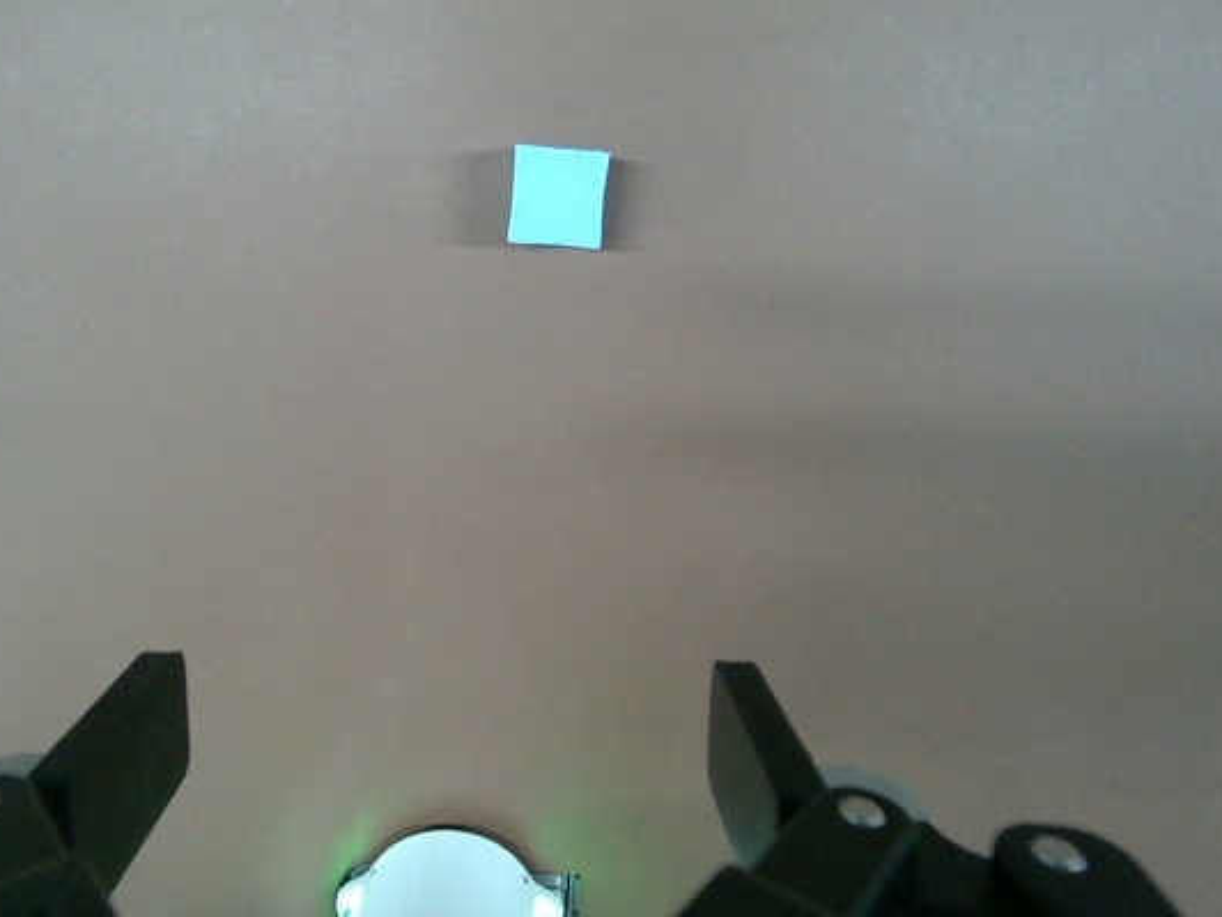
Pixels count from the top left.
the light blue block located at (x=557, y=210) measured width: 5.5 cm
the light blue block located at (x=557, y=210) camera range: 55.1 cm
